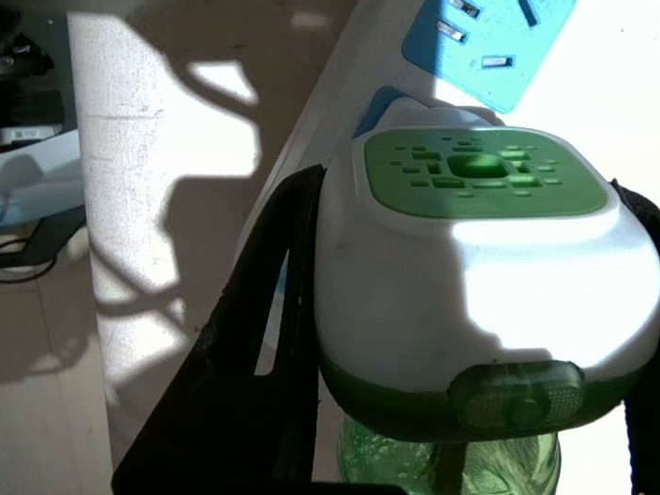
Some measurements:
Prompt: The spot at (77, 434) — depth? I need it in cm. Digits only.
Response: 115

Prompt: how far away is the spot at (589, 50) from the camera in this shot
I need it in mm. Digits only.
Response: 180

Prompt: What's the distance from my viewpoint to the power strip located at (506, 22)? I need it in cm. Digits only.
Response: 17

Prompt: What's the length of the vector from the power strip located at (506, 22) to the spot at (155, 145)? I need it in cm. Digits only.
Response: 11

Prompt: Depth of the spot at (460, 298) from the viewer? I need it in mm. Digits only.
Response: 76

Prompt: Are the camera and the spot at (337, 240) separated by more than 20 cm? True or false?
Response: false

